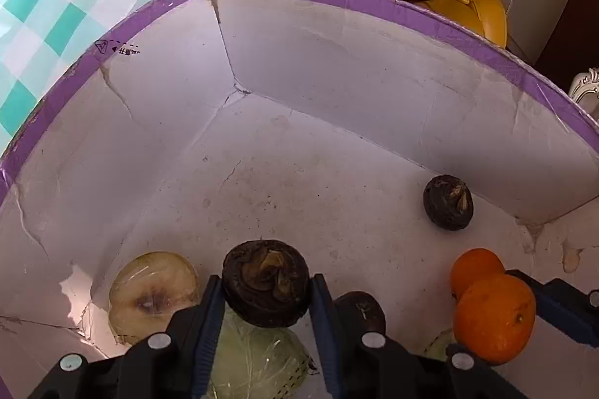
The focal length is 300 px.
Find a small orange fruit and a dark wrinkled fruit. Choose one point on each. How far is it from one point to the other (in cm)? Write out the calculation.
Small orange fruit: pixel (475, 264), depth ≈ 14.2 cm
Dark wrinkled fruit: pixel (265, 273), depth ≈ 11.0 cm
Difference in the image plane ≈ 12.0 cm
Depth difference = 14.2 − 11.0 = 3.2 cm
Distance = √(difference in the image plane² + depth difference²) = √(12.0² + 3.2²) = 12.4 cm
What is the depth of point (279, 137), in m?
0.224
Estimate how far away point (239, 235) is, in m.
0.199
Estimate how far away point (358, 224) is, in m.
0.195
